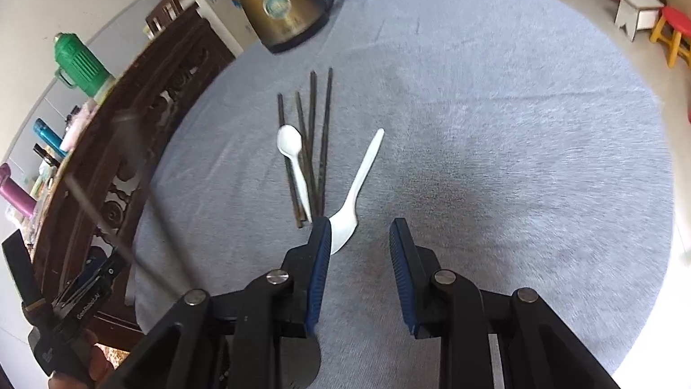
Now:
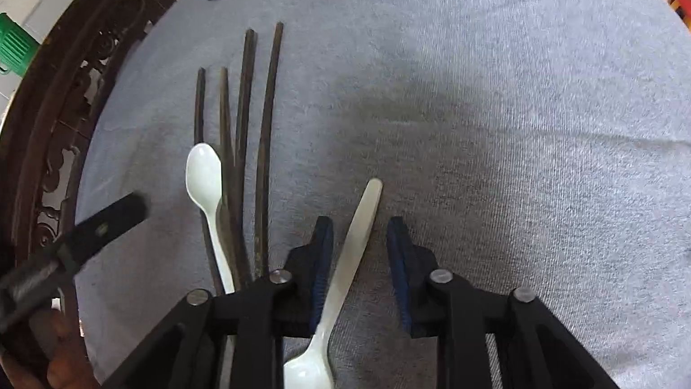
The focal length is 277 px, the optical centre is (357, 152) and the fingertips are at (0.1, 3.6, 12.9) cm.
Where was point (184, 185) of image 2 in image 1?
[276, 147]
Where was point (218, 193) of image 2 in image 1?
[295, 148]
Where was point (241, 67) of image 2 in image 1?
[309, 91]
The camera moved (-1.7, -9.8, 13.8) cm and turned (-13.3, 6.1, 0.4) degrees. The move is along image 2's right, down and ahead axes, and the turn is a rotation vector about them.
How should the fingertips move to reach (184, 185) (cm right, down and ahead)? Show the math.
Same point in image 1: (276, 147)
Lens distortion: large, but it mostly cancels out here
Corrected for the turn = (276, 147) rotated by (13.3, -6.1, -0.4) degrees = (239, 80)
Parallax in y = 80 − 185 = -105 px
Pixels from centre = 80 − 152 = -72 px
Depth = (focal length × move down − pixels from centre × move ahead) / parallax = (277 × (-9.8) − (-72) × 13.8) / (-105) = (-2714.6 − (-993.6)) / (-105) = -1721 / (-105) = 16.4 cm
Right of the camera ≈ -12.0 cm
Down from the camera ≈ 2.3 cm
From the fingertips = (right, down, depth) − fingertips = (-12.0, 2.3, 16.4) − (0.1, 3.6, 12.9) = (-12.1, -1.3, 3.5) cm
If I closed now, would that point be between the fingertips? no
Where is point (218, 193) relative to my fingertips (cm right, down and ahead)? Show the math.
Same point in image 1: (295, 148)
Lens distortion: large, but it mostly cancels out here
Corrected for the turn = (295, 148) rotated by (13.3, -6.1, -0.4) degrees = (260, 82)
Parallax in y = 82 − 193 = -111 px
Pixels from centre = 82 − 152 = -70 px
Depth = (focal length × move down − pixels from centre × move ahead) / parallax = (277 × (-9.8) − (-70) × 13.8) / (-111) = (-2714.6 − (-966)) / (-111) = -1748.6 / (-111) = 15.8 cm
Right of the camera ≈ -8.9 cm
Down from the camera ≈ 2.6 cm
From the fingertips = (right, down, depth) − fingertips = (-8.9, 2.6, 15.8) − (0.1, 3.6, 12.9) = (-9.0, -1.0, 2.9) cm
If I closed now, would that point be between the fingertips? no
